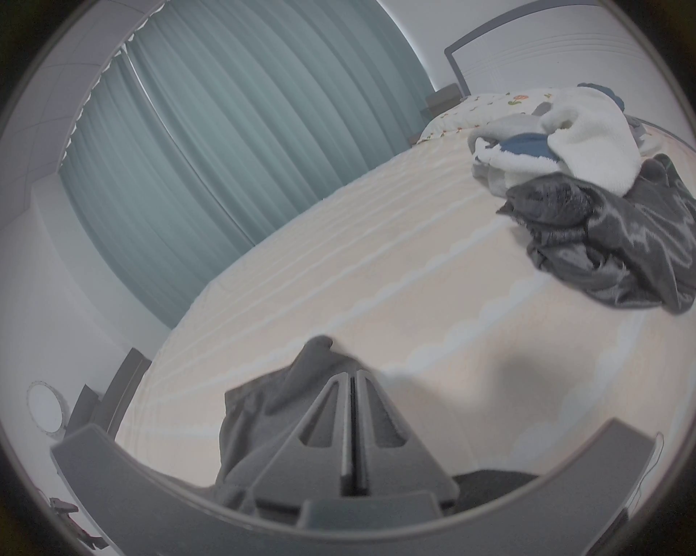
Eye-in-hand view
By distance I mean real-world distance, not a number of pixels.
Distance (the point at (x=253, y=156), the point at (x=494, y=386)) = 1409 mm
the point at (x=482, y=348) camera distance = 97 mm
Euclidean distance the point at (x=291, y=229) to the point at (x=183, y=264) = 1340 mm
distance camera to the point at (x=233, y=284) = 589 mm
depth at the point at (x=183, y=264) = 1319 mm
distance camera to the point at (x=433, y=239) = 202 mm
